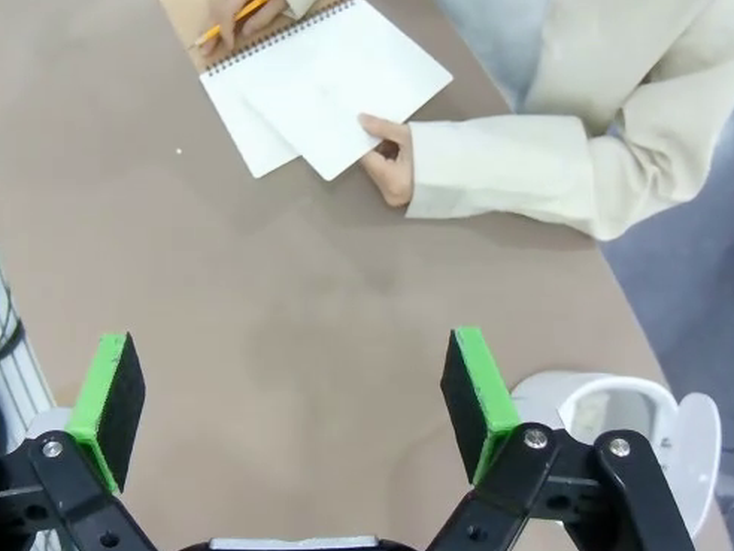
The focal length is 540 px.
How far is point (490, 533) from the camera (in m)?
0.072
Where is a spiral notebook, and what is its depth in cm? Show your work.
Location: (290, 94)
Edges: (229, 132), (406, 37)
Apparent size = sqrt((406 - 229)**2 + (132 - 37)**2) = 201 px
True size ~ 22.6 cm
Depth = focal length * true size / apparent size = 540 * 22.6 / 201 = 60.7 cm
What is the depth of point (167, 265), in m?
0.539
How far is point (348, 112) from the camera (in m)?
0.574
